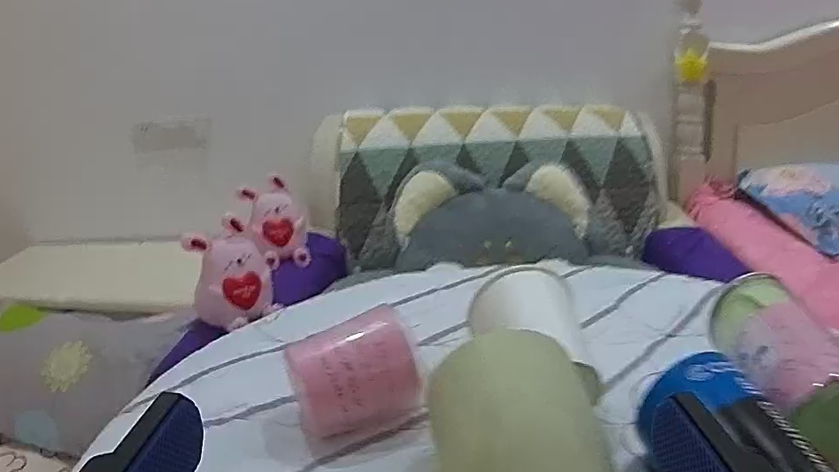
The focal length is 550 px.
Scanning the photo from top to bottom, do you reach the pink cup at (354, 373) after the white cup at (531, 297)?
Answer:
yes
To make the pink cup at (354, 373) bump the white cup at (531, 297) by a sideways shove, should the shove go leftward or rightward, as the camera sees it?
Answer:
rightward
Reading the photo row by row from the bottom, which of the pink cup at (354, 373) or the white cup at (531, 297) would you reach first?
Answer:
the pink cup
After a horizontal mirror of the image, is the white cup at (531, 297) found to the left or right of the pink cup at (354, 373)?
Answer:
left
